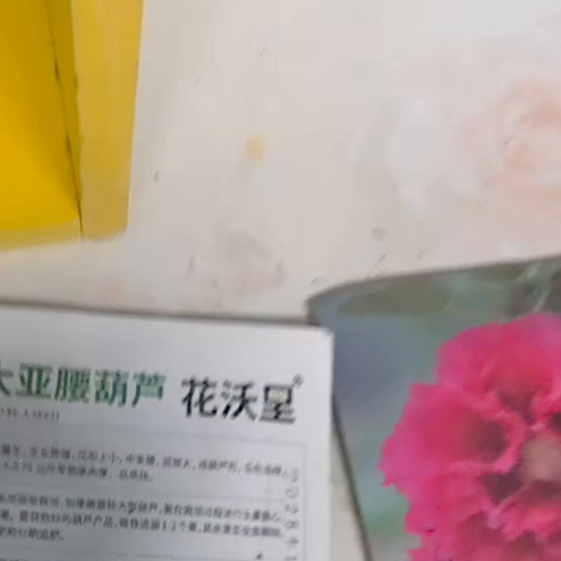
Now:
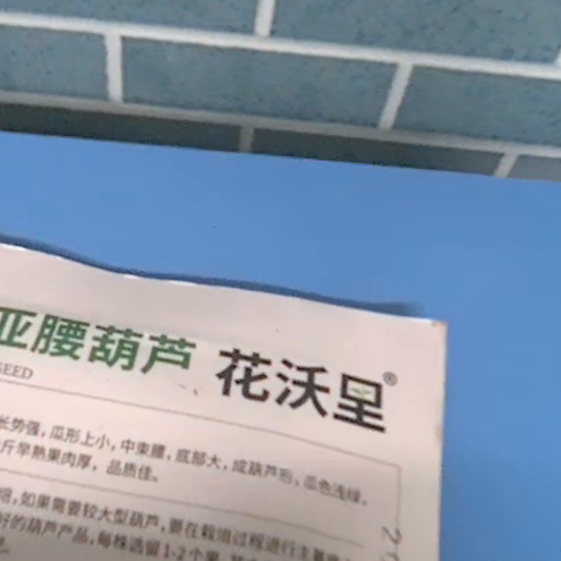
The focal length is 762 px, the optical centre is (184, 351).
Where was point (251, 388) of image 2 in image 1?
moved
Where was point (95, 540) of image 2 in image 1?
moved
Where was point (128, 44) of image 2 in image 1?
out of view
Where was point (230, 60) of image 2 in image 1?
out of view
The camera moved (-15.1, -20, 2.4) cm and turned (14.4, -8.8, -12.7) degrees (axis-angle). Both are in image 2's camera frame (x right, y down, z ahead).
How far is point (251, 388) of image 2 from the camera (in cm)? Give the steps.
Same point in image 1: it moved, so can't triangulate
Estimated depth ≈ 13.1 cm
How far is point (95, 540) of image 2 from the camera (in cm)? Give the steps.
Same point in image 1: it moved, so can't triangulate
Estimated depth ≈ 11.7 cm
